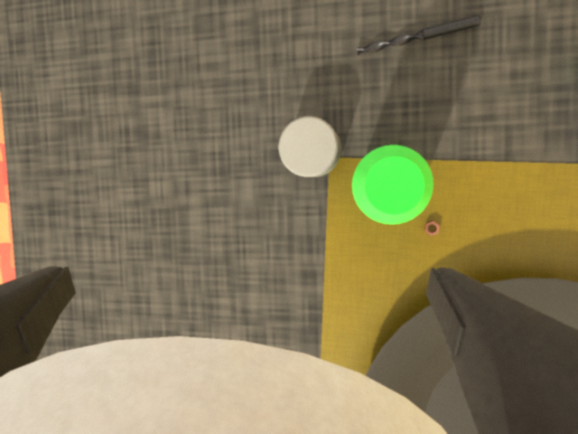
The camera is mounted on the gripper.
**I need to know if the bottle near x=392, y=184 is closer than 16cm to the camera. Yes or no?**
no

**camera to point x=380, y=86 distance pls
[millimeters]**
around 317mm

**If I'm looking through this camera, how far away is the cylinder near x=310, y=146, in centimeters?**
around 29.7cm

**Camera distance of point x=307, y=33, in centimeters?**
around 32.4cm

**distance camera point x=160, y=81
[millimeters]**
around 352mm

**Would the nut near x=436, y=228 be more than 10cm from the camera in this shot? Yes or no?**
yes

